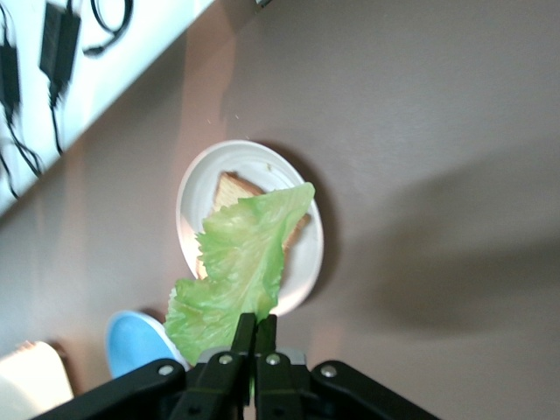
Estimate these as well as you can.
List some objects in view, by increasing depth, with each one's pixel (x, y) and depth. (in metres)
white plate: [253, 162]; 0.372 m
bread slice: [231, 187]; 0.373 m
black power adapter: [61, 25]; 0.496 m
blue bowl: [134, 339]; 0.549 m

